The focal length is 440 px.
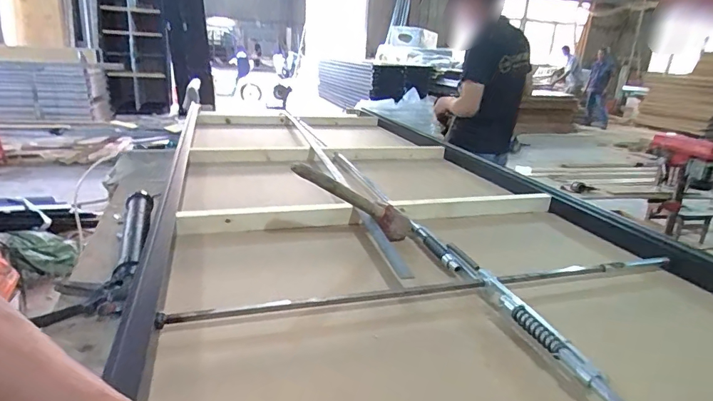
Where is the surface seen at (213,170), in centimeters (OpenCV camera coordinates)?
(-44.7, -9.2, 136.9)

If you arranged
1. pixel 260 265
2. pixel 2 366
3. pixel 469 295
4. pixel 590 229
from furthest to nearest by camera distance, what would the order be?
pixel 590 229, pixel 260 265, pixel 469 295, pixel 2 366

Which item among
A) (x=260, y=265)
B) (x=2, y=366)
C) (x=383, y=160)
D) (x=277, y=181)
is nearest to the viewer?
(x=2, y=366)

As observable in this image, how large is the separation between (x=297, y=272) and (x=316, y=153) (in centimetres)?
71.1

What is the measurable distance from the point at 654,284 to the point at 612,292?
87mm

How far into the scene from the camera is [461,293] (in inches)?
28.34

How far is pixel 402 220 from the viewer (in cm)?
90.2

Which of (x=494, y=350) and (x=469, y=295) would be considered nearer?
(x=494, y=350)

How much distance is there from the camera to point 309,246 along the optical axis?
35.41 inches

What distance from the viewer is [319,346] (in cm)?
57.9

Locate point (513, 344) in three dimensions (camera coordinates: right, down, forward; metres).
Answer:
(0.215, 0.197, 0.602)

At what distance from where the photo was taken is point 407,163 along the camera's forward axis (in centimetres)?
156.9

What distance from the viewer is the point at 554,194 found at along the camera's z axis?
1.136 metres

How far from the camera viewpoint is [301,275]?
0.813m

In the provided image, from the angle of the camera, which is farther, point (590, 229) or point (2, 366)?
point (590, 229)

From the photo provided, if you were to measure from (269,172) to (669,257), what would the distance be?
40.61 inches

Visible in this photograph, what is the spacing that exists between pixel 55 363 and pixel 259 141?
189.1cm

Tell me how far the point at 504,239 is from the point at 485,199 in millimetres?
140

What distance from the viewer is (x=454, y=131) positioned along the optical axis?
252.3cm

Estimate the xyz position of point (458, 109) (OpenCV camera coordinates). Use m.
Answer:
(0.498, -0.445, 2.146)

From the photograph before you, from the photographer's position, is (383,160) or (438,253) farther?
(383,160)

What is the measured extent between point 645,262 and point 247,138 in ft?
5.697

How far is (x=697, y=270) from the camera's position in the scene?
2.615 ft
